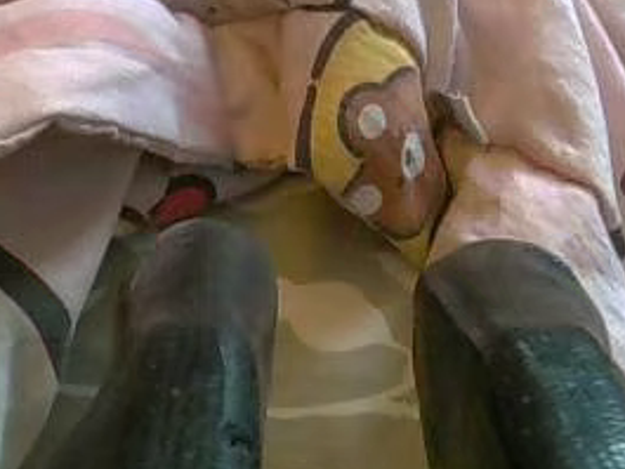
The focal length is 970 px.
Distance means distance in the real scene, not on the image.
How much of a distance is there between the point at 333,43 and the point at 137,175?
0.066 meters

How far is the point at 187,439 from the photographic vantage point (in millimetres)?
65

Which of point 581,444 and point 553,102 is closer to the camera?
point 581,444

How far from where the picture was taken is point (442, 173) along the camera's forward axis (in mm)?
282

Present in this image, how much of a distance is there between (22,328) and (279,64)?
10.5 centimetres

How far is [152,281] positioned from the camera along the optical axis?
91mm

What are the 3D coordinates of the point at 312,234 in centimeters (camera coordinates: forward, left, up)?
(29.1, 0.1, 0.0)

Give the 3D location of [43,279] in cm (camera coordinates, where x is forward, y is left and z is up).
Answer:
(24.7, 7.0, -1.2)

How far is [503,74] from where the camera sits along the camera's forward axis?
0.286m

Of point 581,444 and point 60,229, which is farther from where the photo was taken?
point 60,229

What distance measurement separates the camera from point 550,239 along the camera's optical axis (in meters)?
0.264

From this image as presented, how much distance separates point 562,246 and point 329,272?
6.8 cm

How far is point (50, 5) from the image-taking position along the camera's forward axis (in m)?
0.243

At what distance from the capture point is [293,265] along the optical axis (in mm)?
290

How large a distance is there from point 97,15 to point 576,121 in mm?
139

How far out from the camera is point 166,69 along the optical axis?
0.263 metres

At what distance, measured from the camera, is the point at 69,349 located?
0.265 metres

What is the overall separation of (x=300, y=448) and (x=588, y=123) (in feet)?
0.414

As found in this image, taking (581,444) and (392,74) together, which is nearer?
(581,444)

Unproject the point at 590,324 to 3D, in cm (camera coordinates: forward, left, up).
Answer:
(7.7, -2.2, -0.7)

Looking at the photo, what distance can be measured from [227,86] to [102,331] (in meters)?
0.080
